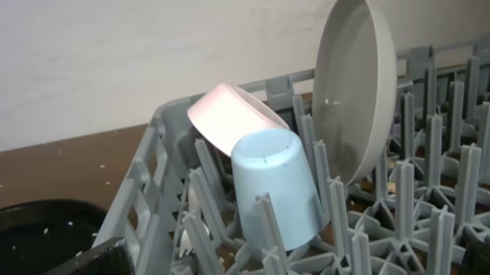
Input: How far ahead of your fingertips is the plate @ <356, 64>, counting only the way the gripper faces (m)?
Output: 0.257 m
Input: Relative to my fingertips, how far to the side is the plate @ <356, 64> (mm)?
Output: right: 60 mm
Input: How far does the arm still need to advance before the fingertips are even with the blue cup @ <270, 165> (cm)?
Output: 14.8 cm
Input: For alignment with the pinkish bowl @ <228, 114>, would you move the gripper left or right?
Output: left
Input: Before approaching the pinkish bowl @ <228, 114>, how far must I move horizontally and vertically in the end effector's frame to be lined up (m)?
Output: left: 0.064 m; down: 0.050 m
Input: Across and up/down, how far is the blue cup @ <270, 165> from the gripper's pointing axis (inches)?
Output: left: 0.7 in; down: 2.2 in
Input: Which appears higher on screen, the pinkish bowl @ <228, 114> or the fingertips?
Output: the pinkish bowl @ <228, 114>
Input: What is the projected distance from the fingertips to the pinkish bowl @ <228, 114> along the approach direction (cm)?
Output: 23.8 cm
